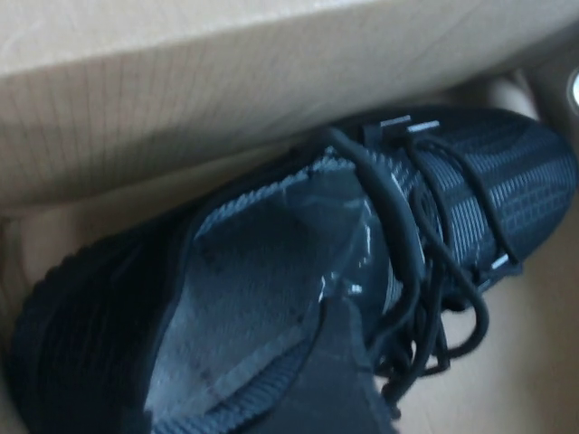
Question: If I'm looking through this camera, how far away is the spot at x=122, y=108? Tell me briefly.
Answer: The camera sees the spot at x=122, y=108 at a depth of 15.7cm.

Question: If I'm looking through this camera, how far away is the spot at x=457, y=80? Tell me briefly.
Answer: The camera sees the spot at x=457, y=80 at a depth of 28.3cm.

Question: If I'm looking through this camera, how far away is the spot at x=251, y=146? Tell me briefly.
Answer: The camera sees the spot at x=251, y=146 at a depth of 25.8cm.

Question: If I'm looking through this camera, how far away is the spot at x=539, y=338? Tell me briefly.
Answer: The camera sees the spot at x=539, y=338 at a depth of 30.0cm.

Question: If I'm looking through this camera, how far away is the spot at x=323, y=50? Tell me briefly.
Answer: The camera sees the spot at x=323, y=50 at a depth of 16.8cm.

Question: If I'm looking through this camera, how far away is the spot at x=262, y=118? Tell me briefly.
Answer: The camera sees the spot at x=262, y=118 at a depth of 21.9cm.

